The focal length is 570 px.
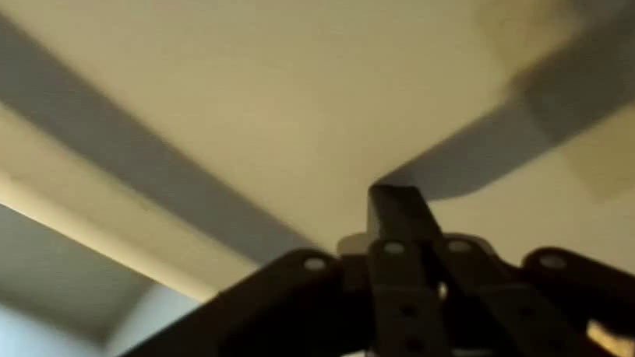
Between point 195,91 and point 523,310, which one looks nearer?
point 523,310

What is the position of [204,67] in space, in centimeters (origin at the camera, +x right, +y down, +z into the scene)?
(-2.8, -2.8, 14.1)

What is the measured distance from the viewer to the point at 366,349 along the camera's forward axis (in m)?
0.127

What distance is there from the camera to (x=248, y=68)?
0.468 ft

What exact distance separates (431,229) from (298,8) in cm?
6.2

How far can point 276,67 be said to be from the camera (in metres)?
0.143

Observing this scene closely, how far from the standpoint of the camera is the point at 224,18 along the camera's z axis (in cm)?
13.3

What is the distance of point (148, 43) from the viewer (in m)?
0.134

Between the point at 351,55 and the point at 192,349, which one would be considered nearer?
the point at 192,349

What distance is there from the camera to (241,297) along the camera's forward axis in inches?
4.30

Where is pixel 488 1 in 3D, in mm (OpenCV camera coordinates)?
(42, -44, 139)

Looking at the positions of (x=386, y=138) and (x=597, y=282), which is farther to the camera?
(x=386, y=138)

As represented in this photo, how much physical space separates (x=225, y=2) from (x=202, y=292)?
104 millimetres

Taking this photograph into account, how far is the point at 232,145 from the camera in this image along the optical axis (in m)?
0.158

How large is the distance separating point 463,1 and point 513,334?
0.267 feet

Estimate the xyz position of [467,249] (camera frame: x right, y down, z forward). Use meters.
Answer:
(0.033, 0.015, 0.129)

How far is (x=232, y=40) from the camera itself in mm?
137

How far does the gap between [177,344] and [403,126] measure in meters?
0.092

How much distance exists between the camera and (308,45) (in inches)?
5.54

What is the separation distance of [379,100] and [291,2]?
3.8cm
